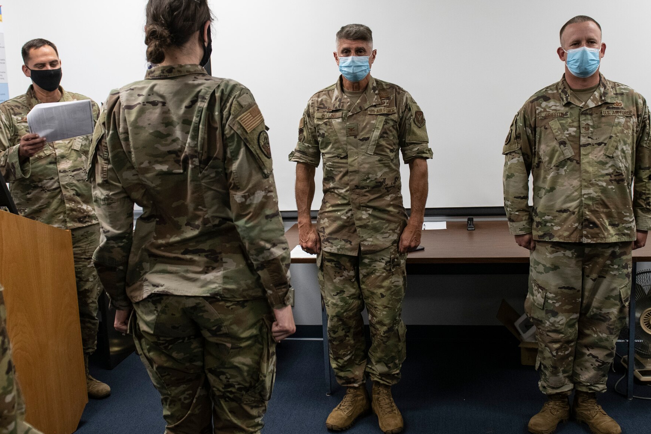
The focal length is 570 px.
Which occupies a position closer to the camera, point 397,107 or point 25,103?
point 397,107

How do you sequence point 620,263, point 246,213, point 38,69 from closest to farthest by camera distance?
point 246,213
point 620,263
point 38,69

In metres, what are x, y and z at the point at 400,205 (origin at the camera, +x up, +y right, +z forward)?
(0.05, 0.33, 2.51)

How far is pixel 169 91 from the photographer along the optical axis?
1.47 metres

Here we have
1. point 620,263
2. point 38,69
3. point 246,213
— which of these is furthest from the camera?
point 38,69

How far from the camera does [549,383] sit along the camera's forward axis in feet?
8.07

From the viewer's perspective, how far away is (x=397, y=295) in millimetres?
2525

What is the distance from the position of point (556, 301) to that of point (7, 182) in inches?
103

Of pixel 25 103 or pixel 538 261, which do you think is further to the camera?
pixel 25 103

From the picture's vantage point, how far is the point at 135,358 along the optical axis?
3550 mm

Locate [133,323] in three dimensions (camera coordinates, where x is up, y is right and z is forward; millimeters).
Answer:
(-306, -548, 1655)

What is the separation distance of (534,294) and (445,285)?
3.44ft

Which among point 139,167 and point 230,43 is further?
point 230,43

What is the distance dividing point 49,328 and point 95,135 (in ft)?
4.18

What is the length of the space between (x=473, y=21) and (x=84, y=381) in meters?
2.79

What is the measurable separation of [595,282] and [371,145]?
3.61ft

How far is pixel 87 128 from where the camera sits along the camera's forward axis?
2.56 m

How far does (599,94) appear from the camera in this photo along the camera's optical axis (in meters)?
2.29

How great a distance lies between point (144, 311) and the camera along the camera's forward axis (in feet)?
5.18

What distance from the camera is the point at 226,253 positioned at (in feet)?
5.01

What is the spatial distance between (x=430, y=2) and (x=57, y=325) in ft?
8.43

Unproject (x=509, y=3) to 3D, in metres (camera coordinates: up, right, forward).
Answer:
(1.21, 1.04, 3.20)

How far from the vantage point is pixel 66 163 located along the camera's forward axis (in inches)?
116
